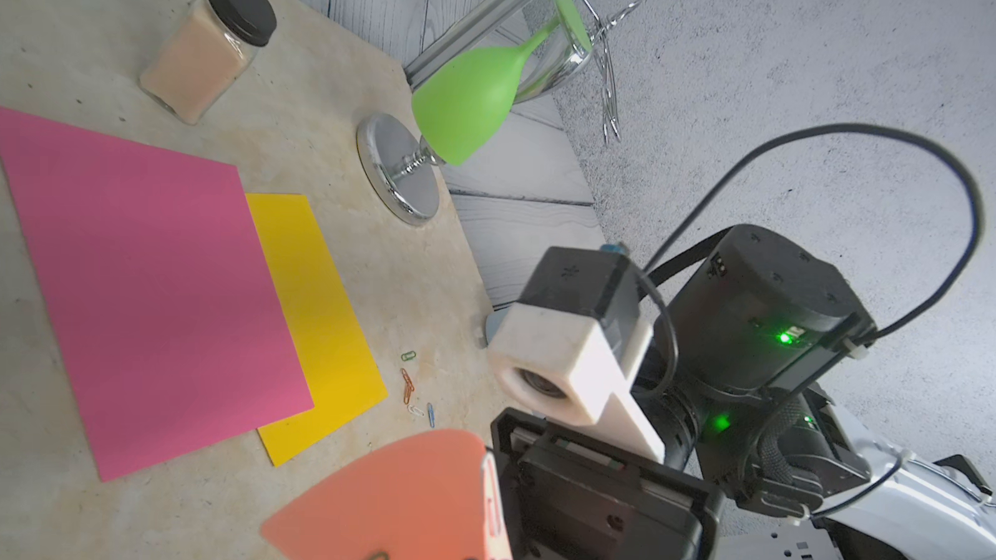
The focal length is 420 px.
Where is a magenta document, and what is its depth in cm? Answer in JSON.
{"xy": [151, 300], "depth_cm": 27.2}
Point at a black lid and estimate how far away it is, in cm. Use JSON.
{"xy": [243, 7], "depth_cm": 28.1}
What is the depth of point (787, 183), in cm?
60.2
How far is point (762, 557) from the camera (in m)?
0.397
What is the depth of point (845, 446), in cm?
23.0
